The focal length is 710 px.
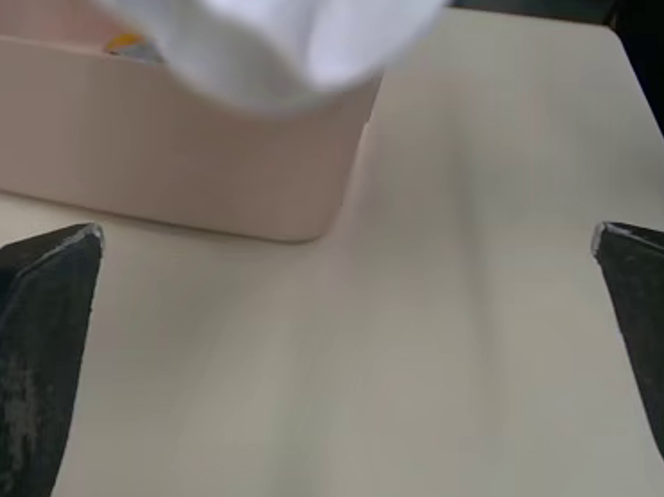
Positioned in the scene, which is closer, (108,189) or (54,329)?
(54,329)

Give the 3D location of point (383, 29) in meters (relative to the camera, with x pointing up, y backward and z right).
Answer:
(0.053, -0.168, 0.012)

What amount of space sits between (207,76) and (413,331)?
189 mm

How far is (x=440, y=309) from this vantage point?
331 millimetres

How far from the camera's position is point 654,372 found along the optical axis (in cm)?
8.9

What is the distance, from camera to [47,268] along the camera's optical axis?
77 mm

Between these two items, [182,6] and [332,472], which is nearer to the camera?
[182,6]

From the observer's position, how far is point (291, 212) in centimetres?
32.6

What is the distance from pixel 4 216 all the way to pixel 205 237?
0.335 ft

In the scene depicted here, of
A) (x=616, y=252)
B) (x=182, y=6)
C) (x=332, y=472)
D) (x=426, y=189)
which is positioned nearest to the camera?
(x=616, y=252)

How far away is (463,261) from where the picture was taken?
0.356m

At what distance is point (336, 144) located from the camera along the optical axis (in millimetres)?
307

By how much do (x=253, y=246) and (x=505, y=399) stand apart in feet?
0.434

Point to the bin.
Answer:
(122,133)

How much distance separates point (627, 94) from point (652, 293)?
1.500ft

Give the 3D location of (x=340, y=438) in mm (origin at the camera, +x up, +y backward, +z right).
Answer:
(-71, -278, 3)

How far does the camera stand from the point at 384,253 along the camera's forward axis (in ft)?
1.161

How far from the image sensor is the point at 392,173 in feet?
1.318
